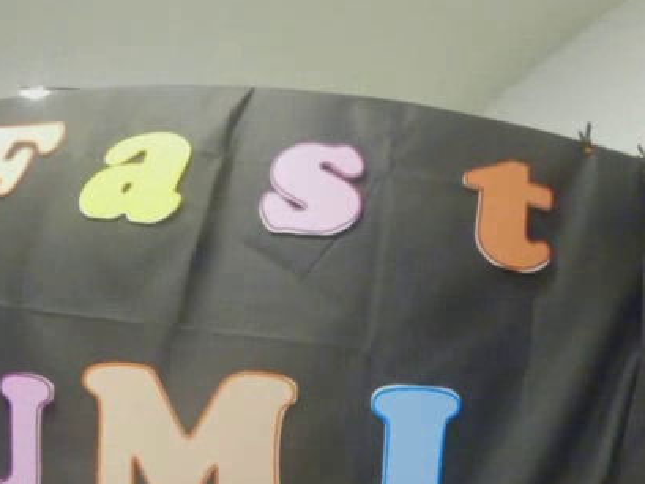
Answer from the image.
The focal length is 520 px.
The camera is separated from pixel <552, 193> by 1.07 metres.
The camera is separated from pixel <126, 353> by 0.83 metres.
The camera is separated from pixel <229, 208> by 0.98 metres.
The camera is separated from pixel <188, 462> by 0.76 metres.
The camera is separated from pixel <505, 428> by 0.85 metres.
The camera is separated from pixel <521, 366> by 0.90 metres.
